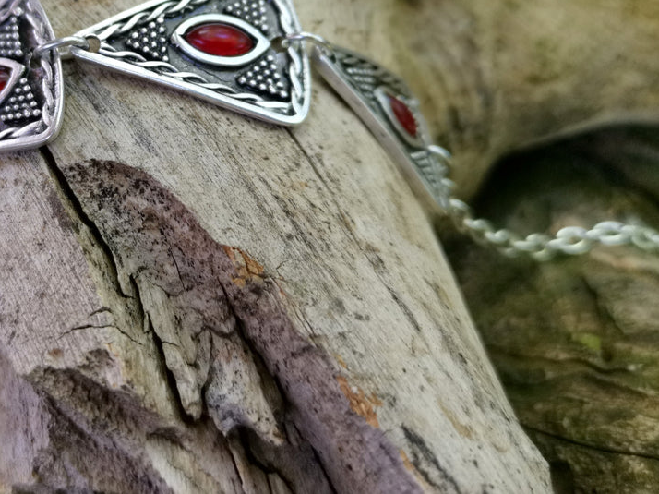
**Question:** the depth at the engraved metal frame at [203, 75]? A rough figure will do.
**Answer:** It's roughly 0.11 meters from the lens.

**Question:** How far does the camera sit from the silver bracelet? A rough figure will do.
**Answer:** The depth is 0.11 meters.

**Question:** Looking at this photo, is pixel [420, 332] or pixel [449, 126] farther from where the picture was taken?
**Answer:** Pixel [449, 126] is farther.

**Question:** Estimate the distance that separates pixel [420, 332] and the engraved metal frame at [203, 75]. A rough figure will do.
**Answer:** That's roughly 0.04 meters.

